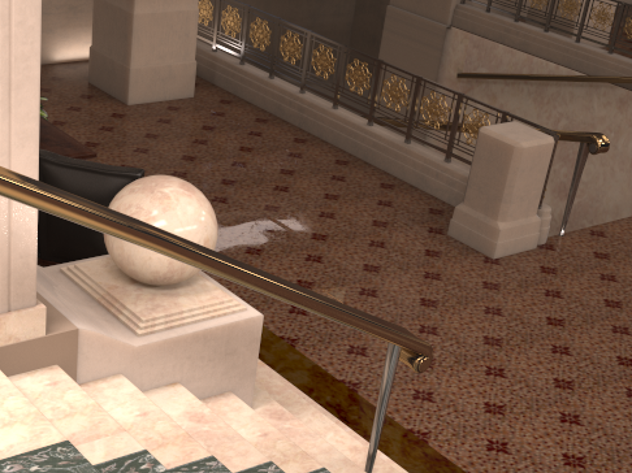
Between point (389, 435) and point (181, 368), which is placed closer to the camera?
point (181, 368)

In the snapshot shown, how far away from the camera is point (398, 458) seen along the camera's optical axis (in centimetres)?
563

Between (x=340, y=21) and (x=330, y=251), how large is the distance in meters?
16.0

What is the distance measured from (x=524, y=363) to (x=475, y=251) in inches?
60.8

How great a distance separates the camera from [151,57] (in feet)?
33.1

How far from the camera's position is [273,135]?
9.84m

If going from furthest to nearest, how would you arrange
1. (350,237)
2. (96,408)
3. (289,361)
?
(350,237) → (289,361) → (96,408)

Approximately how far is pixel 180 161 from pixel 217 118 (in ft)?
3.85

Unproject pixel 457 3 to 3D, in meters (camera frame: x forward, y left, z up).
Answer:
(14.27, -1.65, 2.74)

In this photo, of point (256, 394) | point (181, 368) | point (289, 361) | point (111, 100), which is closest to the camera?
point (181, 368)

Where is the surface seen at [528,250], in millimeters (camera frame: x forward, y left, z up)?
(8266, -1482, -108)

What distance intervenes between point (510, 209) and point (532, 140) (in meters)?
0.47

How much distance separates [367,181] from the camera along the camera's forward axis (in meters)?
9.12

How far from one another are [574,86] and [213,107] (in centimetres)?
462

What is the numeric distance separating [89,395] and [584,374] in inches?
135

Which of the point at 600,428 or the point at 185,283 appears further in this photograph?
the point at 600,428

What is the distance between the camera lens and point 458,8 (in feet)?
46.7

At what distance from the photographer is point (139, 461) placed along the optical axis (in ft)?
12.8

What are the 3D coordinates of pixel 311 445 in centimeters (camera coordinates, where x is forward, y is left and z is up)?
(509, 2, -93)

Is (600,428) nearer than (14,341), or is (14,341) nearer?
(14,341)

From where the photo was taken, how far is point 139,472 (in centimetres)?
384

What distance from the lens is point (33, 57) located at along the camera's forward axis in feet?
12.7

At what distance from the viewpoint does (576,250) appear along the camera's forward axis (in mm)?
8386
